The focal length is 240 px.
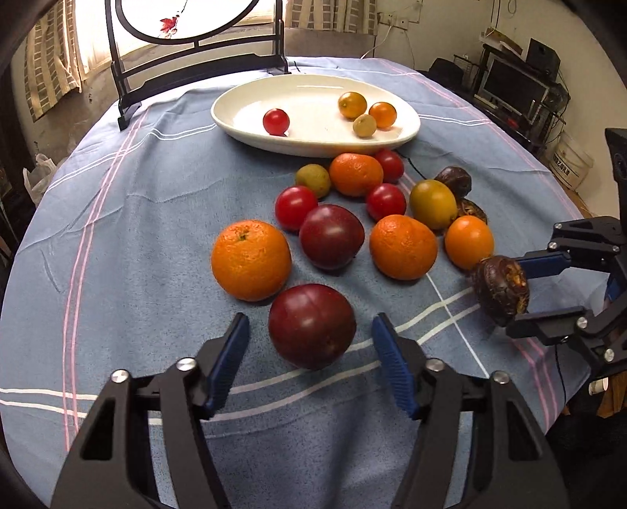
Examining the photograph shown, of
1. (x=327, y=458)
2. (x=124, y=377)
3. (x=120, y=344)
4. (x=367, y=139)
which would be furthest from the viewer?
(x=367, y=139)

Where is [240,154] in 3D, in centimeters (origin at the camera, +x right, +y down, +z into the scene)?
(-7.0, -10.4, 22.1)

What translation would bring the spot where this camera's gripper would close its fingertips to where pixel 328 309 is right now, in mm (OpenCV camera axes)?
(8, -12, -29)

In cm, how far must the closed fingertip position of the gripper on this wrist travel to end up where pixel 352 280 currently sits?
3.7

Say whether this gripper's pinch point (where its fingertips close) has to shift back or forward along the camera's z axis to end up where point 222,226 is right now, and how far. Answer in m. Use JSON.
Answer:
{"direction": "forward", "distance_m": 0.035}

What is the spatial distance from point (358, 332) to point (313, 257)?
0.160ft

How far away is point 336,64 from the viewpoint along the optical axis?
514mm

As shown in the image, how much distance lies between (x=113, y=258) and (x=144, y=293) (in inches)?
2.07

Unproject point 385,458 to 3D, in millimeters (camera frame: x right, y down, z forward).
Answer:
(36, 97, 82)

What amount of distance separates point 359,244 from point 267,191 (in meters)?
0.096

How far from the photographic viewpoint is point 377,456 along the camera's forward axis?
0.083 m

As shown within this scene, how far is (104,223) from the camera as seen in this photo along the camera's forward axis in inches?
6.48

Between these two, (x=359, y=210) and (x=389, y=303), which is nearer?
(x=389, y=303)

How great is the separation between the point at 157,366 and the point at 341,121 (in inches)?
12.21

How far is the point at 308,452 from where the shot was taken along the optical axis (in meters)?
0.084

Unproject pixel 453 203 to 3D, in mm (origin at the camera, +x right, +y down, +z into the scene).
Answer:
(109, -41, 157)

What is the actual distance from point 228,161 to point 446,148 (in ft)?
0.896

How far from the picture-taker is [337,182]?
0.583 feet

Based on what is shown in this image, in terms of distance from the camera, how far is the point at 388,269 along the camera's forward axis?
0.444ft

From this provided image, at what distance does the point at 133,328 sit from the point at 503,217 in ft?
1.114

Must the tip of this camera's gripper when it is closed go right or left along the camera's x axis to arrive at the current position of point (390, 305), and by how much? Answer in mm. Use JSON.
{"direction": "right", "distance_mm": 49}

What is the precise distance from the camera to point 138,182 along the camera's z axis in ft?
0.615

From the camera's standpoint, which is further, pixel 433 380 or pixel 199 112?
pixel 199 112

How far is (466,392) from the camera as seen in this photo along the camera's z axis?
0.200 feet

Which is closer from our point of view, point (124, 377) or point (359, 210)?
point (124, 377)

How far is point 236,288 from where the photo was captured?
0.118 metres

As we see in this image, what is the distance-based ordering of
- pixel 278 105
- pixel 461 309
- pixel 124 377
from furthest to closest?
pixel 278 105
pixel 461 309
pixel 124 377
